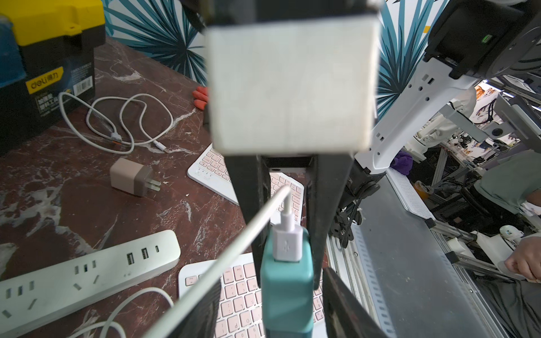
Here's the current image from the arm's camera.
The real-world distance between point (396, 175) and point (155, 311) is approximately 95 centimetres.
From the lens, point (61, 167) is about 26 centimetres away.
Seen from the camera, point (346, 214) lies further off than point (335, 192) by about 37 centimetres.
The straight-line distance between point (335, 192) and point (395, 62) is 68 centimetres.
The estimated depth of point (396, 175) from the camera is 85 centimetres.
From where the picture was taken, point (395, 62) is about 58 centimetres away.
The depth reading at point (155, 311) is 22 centimetres.
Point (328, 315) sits 8 centimetres from the camera.
